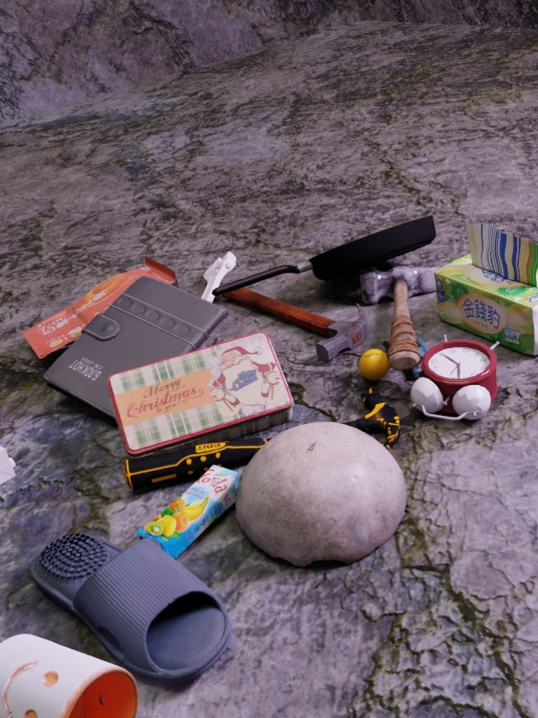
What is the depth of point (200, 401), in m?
1.079
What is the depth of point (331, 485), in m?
0.894
